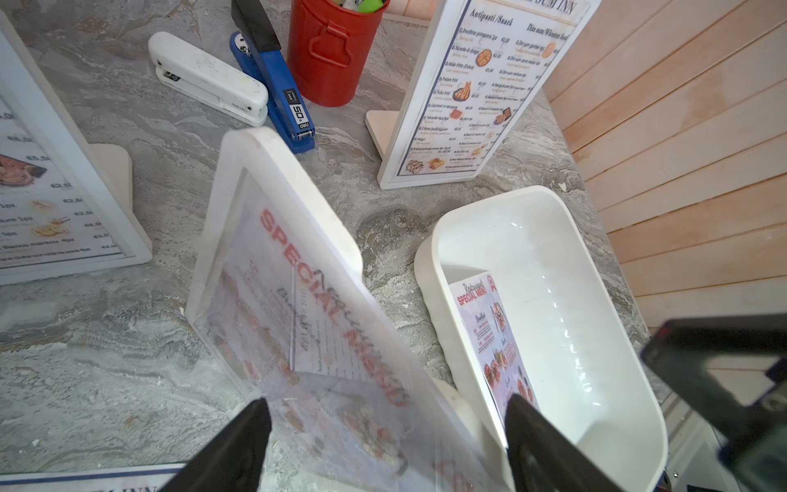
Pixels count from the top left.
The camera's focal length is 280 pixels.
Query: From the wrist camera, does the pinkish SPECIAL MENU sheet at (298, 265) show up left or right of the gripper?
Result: left
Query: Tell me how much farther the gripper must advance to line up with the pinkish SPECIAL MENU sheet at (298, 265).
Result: approximately 21 mm
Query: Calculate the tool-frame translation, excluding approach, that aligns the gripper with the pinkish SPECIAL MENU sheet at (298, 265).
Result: 30 mm to the left, 41 mm up
